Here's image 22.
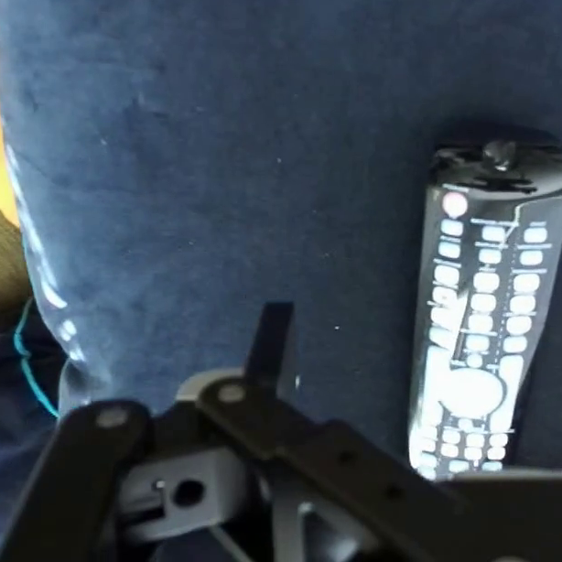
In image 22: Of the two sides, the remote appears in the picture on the right.
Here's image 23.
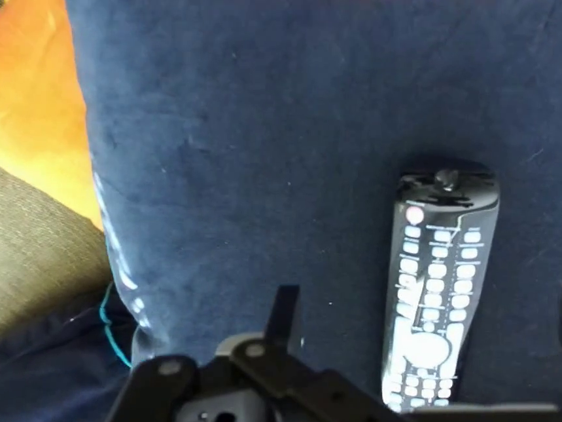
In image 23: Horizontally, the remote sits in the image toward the right.
